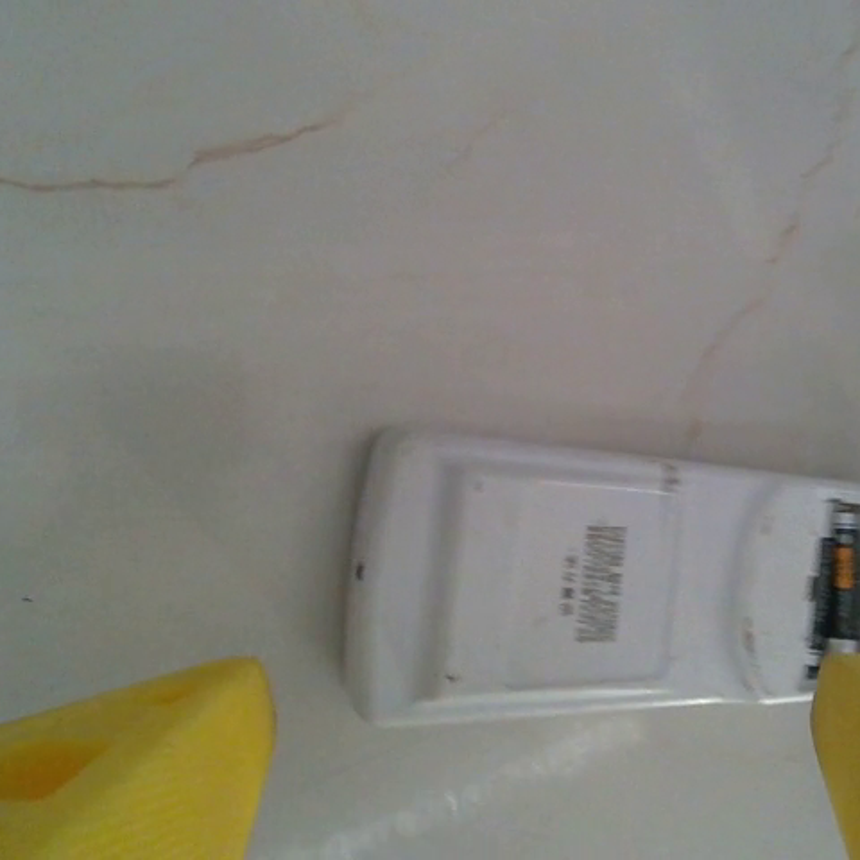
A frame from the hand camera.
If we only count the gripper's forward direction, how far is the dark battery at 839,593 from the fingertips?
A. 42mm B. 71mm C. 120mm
B

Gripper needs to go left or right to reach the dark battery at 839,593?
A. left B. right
B

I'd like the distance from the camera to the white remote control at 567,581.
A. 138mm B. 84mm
A

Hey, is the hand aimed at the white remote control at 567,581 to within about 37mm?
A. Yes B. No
A

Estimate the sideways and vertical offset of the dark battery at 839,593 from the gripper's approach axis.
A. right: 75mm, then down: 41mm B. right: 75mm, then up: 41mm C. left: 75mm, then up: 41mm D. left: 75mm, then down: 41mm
A

